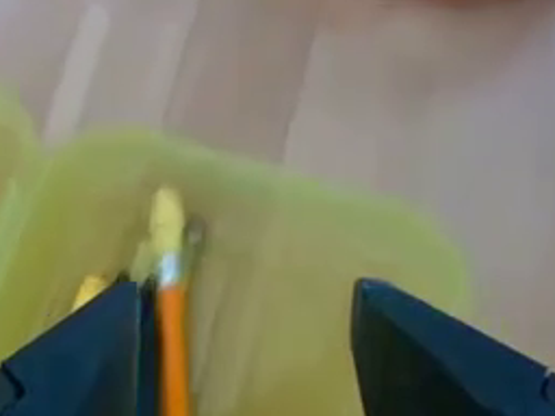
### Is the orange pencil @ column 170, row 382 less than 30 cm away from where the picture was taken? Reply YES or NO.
YES

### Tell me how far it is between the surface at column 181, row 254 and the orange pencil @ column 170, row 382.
around 4.6 cm

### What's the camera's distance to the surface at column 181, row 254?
around 25.4 cm

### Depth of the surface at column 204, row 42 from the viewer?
around 28.0 cm

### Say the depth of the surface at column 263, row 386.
around 24.6 cm

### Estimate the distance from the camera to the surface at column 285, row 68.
around 27.9 cm

